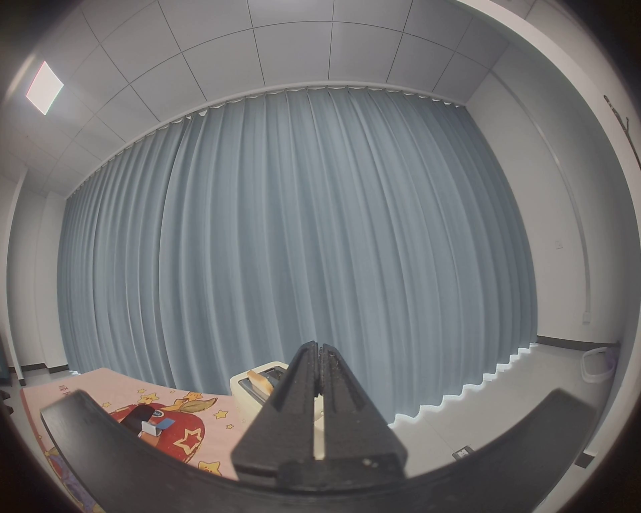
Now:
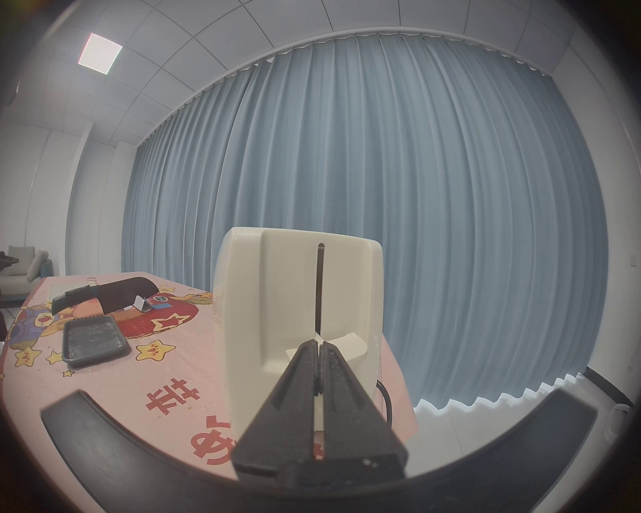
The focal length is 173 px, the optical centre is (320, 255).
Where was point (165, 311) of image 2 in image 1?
[175, 429]
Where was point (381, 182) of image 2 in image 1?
[319, 246]
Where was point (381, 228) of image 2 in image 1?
[325, 287]
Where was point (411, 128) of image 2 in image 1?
[341, 190]
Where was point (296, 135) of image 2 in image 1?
[235, 204]
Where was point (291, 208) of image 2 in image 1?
[240, 280]
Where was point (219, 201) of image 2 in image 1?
[163, 275]
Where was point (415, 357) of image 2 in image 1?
[379, 384]
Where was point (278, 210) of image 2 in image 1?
[226, 282]
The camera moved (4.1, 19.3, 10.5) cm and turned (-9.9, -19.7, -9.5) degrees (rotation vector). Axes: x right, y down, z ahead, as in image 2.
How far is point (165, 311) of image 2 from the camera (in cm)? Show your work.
In image 1: (175, 429)
Lens distortion: too large to triangulate
Depth by eye: about 30.5 cm
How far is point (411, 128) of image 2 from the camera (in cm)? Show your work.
In image 1: (341, 190)
Lens distortion: too large to triangulate
Depth by eye: about 78.6 cm
